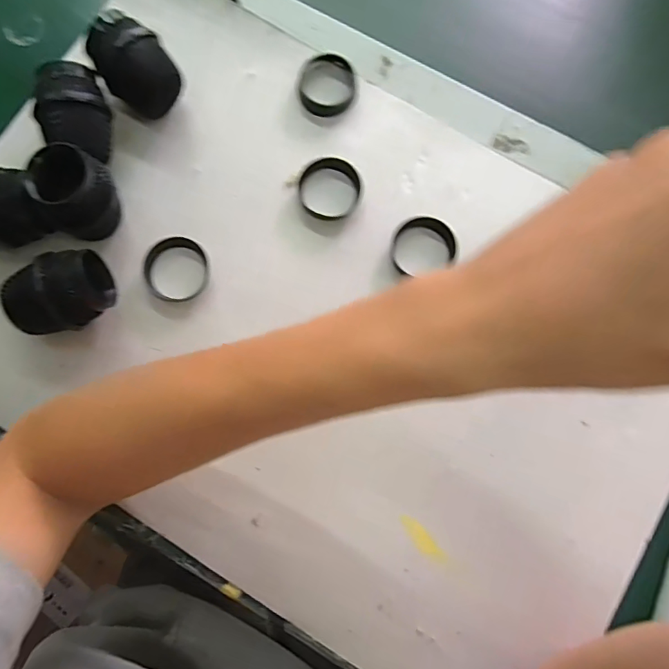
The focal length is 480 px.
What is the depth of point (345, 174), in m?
0.33
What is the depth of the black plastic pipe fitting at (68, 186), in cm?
30.5
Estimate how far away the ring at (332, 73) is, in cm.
34.7
